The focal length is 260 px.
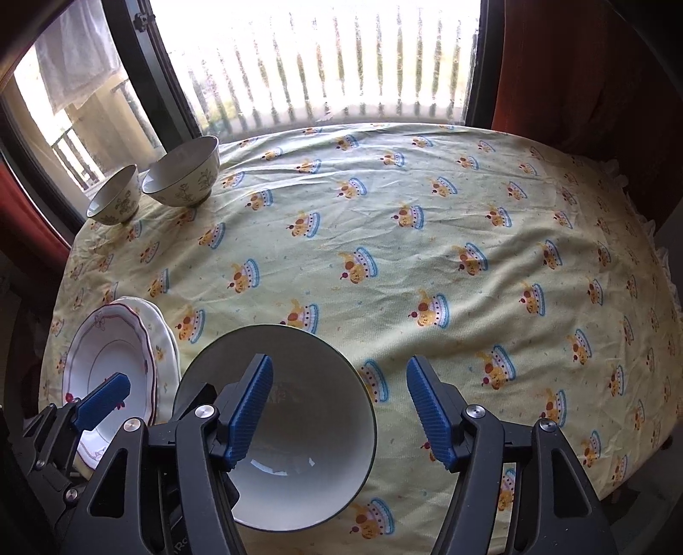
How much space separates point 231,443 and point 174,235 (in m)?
0.331

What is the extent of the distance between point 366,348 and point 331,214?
15.7cm

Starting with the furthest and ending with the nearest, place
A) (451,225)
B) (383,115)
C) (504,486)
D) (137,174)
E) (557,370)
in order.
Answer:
(383,115)
(137,174)
(451,225)
(557,370)
(504,486)

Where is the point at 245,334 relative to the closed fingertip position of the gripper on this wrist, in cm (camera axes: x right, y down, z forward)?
(-6.1, -1.0, 3.0)

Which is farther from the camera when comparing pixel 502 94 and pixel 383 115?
pixel 383 115

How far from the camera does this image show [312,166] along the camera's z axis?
1.100 ft

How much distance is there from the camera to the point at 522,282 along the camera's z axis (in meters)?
0.225

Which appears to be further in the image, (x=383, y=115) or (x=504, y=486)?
(x=383, y=115)

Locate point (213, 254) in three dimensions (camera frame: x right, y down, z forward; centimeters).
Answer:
(-14.6, -4.4, 27.9)

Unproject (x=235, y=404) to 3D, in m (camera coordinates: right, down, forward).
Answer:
(-0.036, 0.038, 0.080)

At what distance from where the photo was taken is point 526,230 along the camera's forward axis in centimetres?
25.2

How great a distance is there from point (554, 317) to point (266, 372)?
0.271 m

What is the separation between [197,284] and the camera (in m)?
0.259

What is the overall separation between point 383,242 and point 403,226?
0.033 metres

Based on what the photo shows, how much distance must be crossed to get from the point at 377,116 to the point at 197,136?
156.4cm

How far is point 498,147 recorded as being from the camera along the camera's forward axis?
342 millimetres

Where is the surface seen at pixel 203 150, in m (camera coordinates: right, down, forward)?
(-0.201, -0.211, 0.310)

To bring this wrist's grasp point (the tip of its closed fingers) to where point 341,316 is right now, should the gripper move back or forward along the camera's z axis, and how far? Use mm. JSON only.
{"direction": "forward", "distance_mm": 101}

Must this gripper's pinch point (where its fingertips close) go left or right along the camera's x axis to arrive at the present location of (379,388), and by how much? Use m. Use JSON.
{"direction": "right", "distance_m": 0.031}

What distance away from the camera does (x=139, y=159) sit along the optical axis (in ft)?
5.578

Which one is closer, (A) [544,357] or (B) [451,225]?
(A) [544,357]

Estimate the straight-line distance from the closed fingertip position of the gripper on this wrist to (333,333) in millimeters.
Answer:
94

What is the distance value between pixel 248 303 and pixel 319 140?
28.7 cm

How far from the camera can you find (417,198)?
28.9 centimetres

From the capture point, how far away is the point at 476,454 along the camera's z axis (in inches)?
2.16

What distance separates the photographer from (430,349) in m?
0.206

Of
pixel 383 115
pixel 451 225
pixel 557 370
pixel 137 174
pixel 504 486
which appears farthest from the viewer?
pixel 383 115
